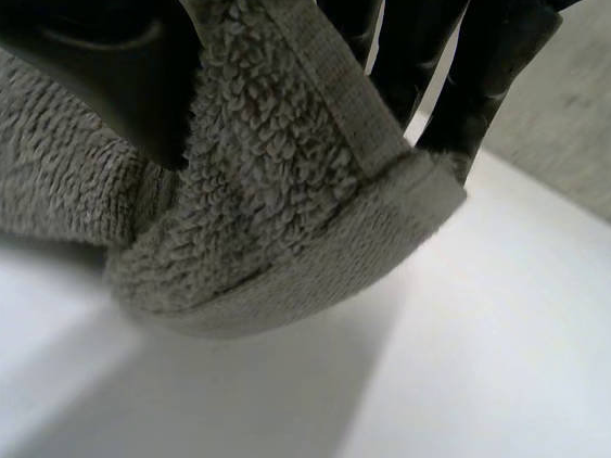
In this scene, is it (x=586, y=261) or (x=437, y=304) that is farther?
(x=586, y=261)

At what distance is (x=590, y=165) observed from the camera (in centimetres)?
56.4

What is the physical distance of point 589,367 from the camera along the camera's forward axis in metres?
0.243

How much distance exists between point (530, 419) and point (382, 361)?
0.076 m

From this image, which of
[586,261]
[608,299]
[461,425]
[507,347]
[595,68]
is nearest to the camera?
[461,425]

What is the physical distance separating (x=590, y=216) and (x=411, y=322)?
0.491 m

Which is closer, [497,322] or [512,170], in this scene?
[497,322]

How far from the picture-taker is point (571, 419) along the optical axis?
203mm

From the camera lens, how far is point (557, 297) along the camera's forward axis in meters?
0.283

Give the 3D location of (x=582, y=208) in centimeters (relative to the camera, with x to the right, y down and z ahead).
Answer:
(36.9, -2.7, 58.0)

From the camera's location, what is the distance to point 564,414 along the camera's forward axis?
204mm

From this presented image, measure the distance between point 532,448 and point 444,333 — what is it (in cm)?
5.6

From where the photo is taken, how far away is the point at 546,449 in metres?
0.181

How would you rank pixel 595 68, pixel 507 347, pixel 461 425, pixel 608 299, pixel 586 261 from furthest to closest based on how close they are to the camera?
1. pixel 595 68
2. pixel 586 261
3. pixel 608 299
4. pixel 507 347
5. pixel 461 425

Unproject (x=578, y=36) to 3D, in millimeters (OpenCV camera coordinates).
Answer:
(328, -232, 522)

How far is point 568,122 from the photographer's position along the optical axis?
55.7cm

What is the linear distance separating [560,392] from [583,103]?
0.463 m

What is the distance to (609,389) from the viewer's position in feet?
0.773

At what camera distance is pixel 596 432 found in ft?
0.673

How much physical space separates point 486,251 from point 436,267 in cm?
7.0

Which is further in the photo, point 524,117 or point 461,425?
point 524,117

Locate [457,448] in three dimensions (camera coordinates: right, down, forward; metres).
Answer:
(0.057, 0.083, 0.162)

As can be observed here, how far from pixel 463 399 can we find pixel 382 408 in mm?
44
